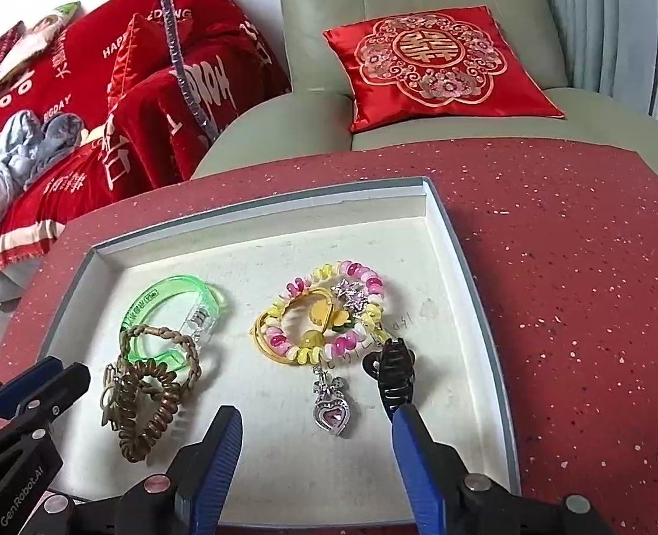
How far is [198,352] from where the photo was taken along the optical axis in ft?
0.689

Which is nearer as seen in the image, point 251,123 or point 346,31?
point 251,123

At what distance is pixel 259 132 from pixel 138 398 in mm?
510

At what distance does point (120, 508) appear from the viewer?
56 millimetres

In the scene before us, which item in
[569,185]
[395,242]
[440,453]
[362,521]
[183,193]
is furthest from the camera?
[183,193]

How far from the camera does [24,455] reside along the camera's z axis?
0.087m

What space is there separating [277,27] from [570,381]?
56.94 inches

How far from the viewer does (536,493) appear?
0.408 ft

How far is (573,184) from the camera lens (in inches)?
10.84

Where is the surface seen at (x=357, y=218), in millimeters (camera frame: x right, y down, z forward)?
(21, -37, 268)

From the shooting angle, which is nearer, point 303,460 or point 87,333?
point 303,460

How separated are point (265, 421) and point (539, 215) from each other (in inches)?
9.90

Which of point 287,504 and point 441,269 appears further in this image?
point 441,269

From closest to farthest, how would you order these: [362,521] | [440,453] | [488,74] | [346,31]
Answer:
[440,453] → [362,521] → [488,74] → [346,31]

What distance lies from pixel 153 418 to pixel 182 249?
0.153 m

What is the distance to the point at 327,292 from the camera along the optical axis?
0.695ft

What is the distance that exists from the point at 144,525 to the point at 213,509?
23 millimetres

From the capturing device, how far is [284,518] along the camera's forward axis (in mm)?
137

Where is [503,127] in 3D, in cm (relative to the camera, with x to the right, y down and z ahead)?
(29.6, -25.0, 53.3)

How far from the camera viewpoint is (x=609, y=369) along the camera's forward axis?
0.516 feet

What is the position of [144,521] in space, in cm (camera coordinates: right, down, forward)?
(-3.9, 5.2, 5.4)

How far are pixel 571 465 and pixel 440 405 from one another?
3.14 inches

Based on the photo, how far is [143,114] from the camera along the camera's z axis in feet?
1.984
